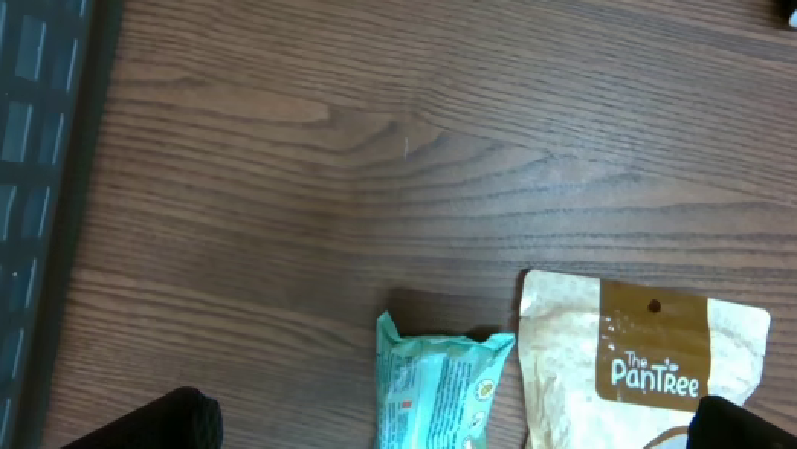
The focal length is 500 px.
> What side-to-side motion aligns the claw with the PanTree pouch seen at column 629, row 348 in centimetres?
Roughly 10.0 cm to the right for the PanTree pouch seen at column 629, row 348.
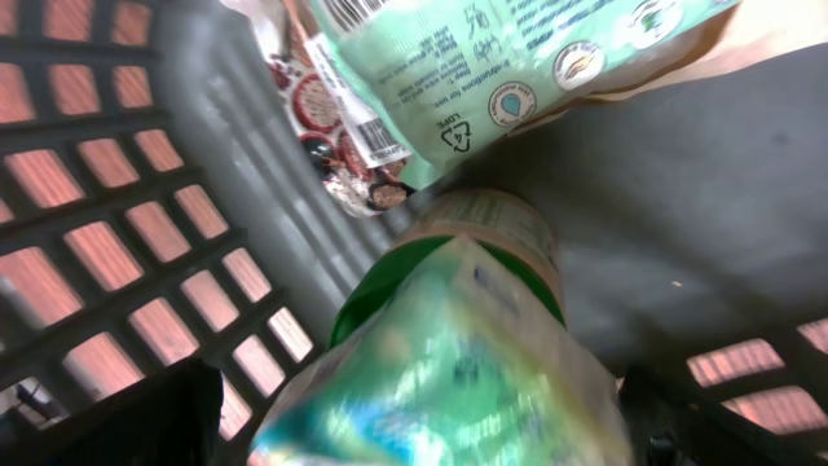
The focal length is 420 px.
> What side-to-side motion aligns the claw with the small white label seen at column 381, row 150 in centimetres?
Roughly 1.2 cm to the left for the small white label seen at column 381, row 150.
